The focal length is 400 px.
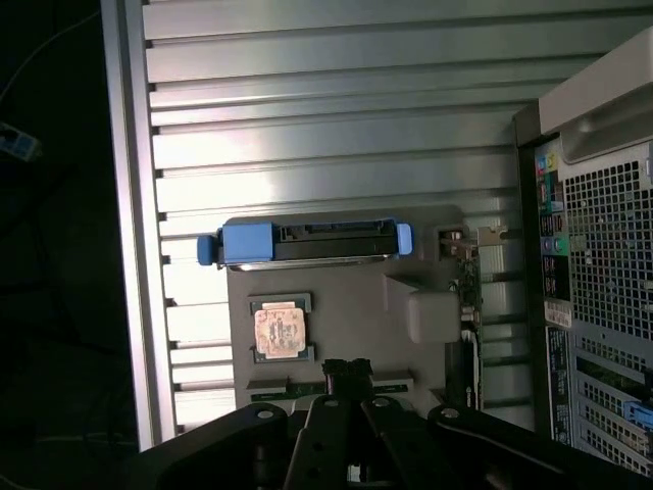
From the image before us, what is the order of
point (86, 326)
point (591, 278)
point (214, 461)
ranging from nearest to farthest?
point (214, 461), point (591, 278), point (86, 326)

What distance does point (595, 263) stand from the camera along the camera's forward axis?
289mm

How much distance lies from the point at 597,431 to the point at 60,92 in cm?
142.6

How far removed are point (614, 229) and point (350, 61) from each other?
25.1cm

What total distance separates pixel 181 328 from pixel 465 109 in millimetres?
328

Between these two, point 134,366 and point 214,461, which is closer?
point 214,461

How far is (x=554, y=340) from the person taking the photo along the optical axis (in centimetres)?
34.7

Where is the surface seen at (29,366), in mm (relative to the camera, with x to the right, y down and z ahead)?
(-869, 343, 1164)

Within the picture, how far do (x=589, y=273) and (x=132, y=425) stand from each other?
1263 millimetres

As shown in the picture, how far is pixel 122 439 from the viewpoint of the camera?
117.8cm

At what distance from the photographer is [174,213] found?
1.210ft

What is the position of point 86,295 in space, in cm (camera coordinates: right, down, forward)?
(-68.9, 13.1, 114.6)

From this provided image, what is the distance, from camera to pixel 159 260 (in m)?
0.366

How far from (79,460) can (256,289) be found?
4.024ft

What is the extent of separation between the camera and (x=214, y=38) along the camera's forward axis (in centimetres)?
36.4

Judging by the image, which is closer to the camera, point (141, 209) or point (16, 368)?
point (141, 209)

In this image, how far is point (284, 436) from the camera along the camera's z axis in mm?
100

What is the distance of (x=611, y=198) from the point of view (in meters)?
0.265

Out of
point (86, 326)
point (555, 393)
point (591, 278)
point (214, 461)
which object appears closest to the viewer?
point (214, 461)

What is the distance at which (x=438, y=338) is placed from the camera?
22.5cm

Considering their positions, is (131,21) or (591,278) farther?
(131,21)

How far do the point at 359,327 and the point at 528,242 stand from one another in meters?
0.168

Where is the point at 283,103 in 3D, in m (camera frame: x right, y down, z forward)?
(-0.038, -0.133, 0.364)
